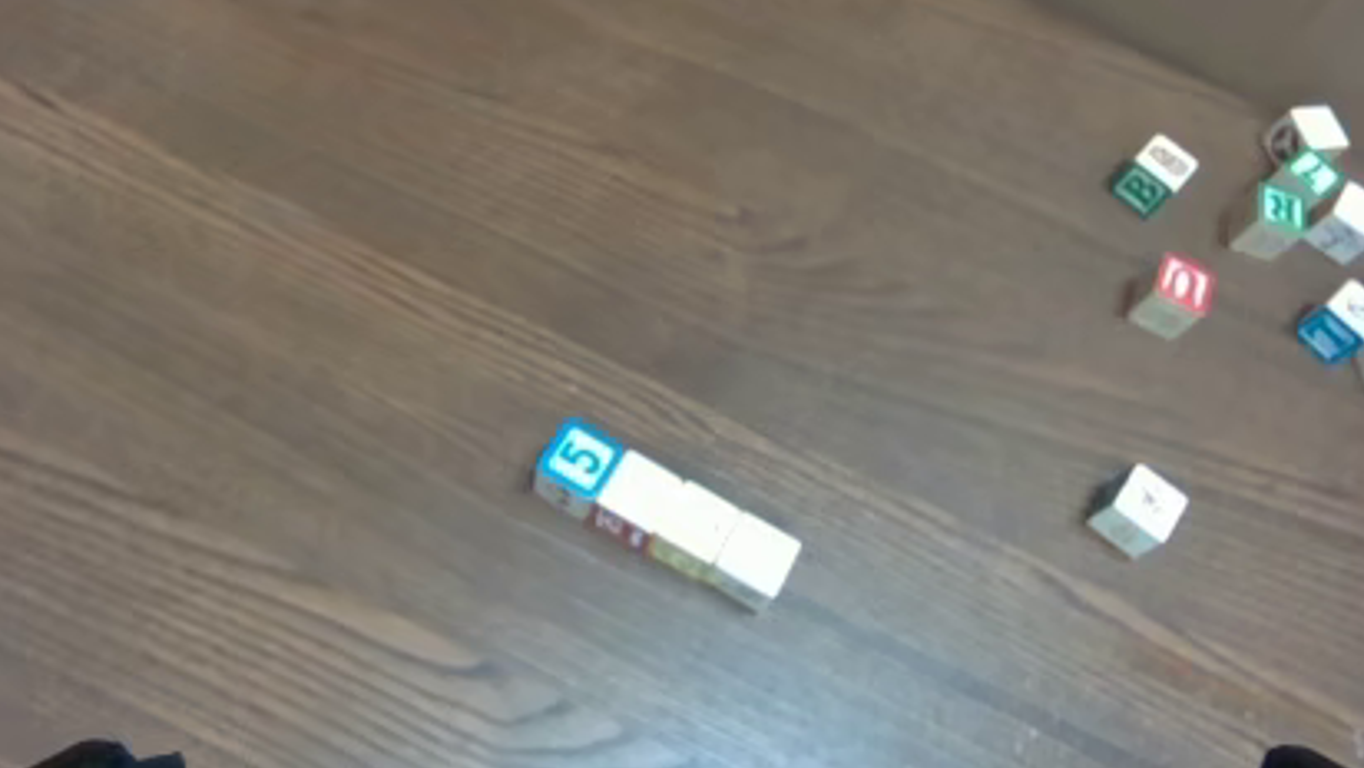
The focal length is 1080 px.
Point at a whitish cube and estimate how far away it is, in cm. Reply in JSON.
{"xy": [1143, 504], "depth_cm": 52.9}
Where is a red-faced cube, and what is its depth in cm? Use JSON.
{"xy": [1173, 306], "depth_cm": 58.8}
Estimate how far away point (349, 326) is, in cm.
52.9
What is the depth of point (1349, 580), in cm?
56.6
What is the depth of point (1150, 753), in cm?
50.8
